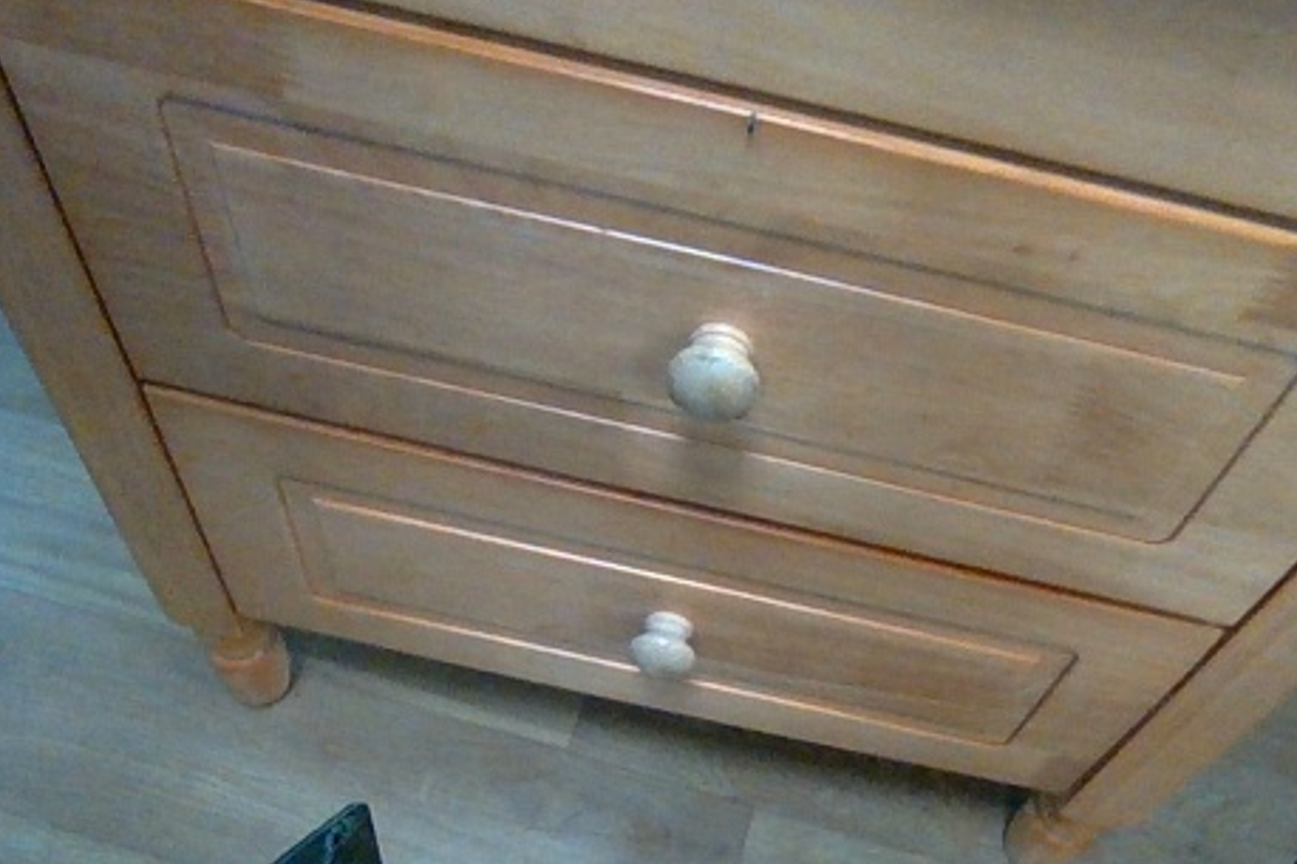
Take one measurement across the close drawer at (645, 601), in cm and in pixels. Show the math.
Actual size ≈ 36.6 cm
Opposite edges: (194, 500), (1141, 713)
Size in the image = √((1141 - 194)² + (713 - 500)²) = 971 px
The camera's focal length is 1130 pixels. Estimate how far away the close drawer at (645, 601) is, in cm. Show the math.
Depth = focal length · actual size / size in the image = 1130 · 36.6 / 971 = 42.6 cm
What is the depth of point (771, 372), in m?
0.312
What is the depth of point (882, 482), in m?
0.343
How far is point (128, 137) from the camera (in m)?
0.283
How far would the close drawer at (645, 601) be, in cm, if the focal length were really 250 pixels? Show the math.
Depth = focal length · actual size / size in the image = 250 · 36.6 / 971 = 9.4 cm
